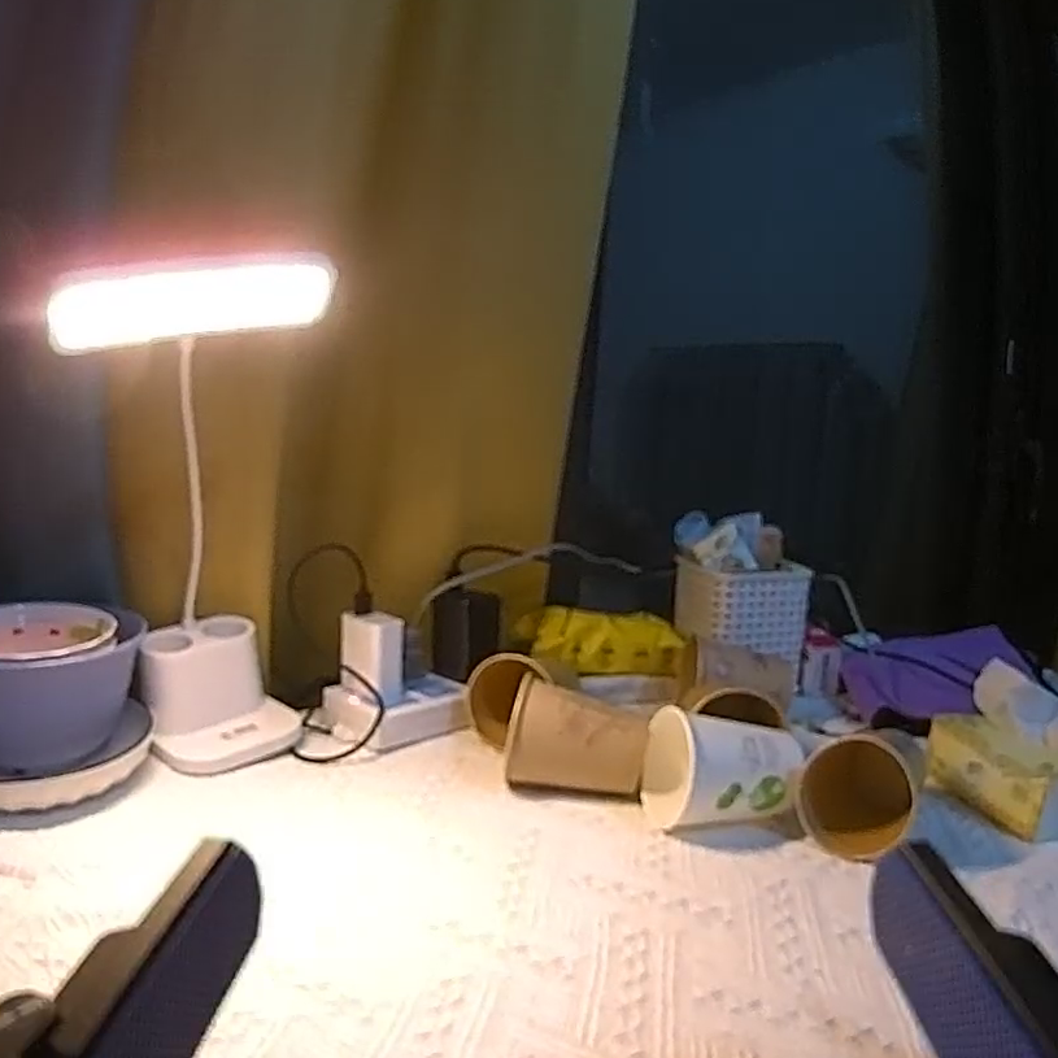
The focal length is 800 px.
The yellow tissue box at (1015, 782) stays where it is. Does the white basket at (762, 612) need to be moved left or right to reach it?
right
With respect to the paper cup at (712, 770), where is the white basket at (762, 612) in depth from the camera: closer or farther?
farther
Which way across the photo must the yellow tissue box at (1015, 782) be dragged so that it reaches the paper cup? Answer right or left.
left
